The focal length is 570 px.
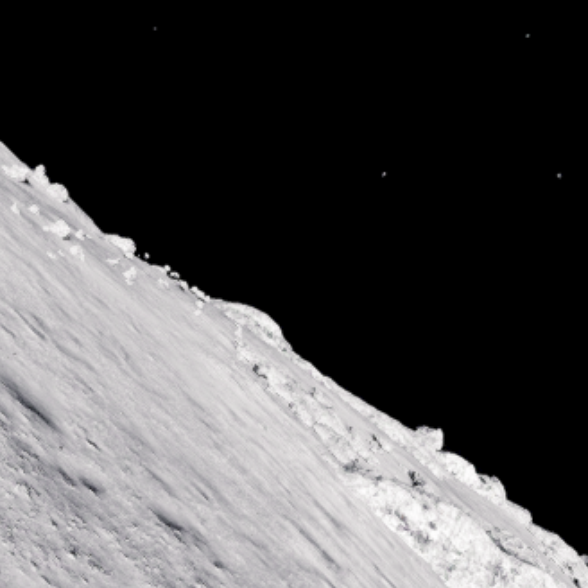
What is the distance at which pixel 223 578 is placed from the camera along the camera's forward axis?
7523mm

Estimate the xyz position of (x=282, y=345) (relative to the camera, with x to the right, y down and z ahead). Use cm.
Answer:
(-83, 351, 3984)

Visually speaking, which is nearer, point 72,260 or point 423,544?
point 72,260

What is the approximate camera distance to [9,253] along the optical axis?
42.4 feet

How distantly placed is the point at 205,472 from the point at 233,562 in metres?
2.78

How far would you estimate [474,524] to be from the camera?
21.6 meters

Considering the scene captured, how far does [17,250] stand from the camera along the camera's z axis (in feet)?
44.5

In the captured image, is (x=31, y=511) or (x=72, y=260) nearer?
(x=31, y=511)

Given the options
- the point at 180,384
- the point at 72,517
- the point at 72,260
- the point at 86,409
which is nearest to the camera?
the point at 72,517

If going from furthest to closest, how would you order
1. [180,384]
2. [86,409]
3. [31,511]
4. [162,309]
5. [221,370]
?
1. [162,309]
2. [221,370]
3. [180,384]
4. [86,409]
5. [31,511]

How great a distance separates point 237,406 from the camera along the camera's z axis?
1768 cm

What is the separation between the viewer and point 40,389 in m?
8.00

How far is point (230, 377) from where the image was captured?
778 inches

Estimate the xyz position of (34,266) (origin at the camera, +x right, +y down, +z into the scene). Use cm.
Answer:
(-618, -67, 1359)

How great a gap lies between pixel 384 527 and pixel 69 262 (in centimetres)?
1325

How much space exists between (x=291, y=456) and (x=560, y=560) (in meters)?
41.0

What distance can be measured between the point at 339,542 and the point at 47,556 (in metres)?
10.7

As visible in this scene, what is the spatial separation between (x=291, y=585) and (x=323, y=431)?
43.5 ft

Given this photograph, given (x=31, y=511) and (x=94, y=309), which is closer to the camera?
(x=31, y=511)

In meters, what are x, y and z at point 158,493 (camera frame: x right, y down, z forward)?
(-1.91, 2.81, 8.19)

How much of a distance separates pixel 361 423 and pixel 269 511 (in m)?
19.7

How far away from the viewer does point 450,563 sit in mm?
20298

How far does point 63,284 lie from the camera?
1417 cm
